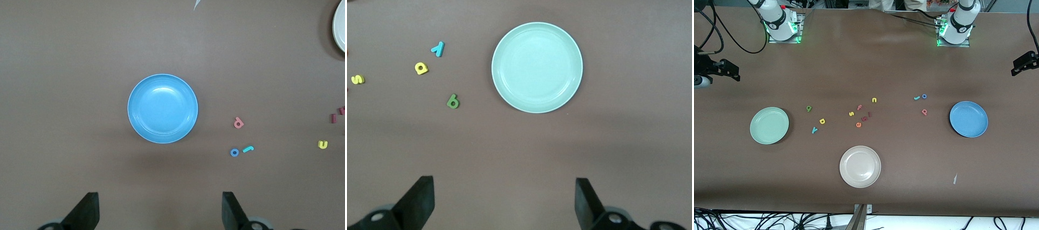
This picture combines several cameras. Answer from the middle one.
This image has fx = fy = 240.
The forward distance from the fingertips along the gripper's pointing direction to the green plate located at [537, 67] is 39.1 cm.
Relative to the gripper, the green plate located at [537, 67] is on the right.
